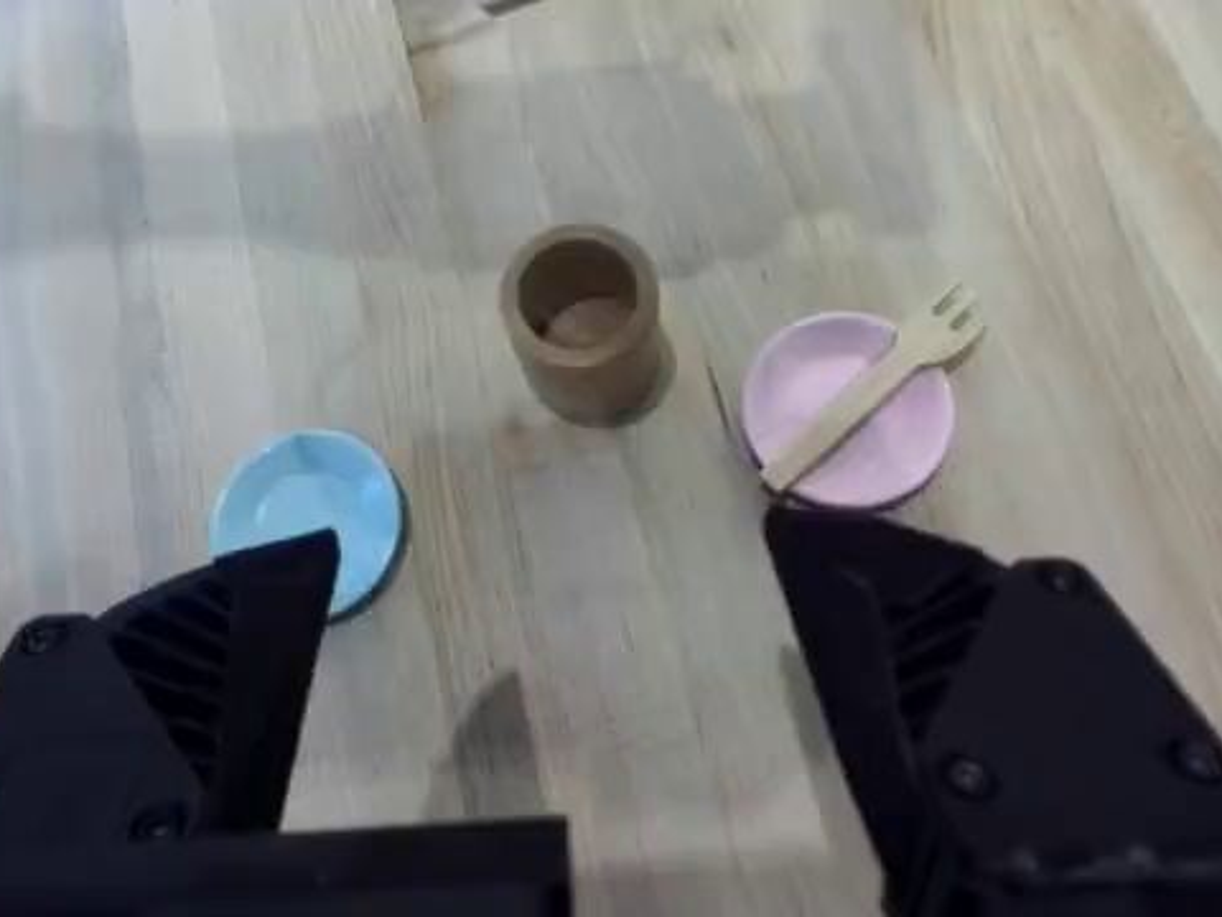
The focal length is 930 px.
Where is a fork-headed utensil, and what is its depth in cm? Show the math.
Location: (879, 383)
Opposite edges: (763, 467), (975, 309)
Span in pixels = √((975 - 763)² + (467 - 309)²) = 264 px
Actual span ≈ 10.4 cm
Depth = focal length × actual span / span in pixels = 930 × 10.4 / 264 = 36.6 cm
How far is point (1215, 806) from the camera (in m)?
0.099
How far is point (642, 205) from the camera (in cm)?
40.9
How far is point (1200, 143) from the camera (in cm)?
38.5
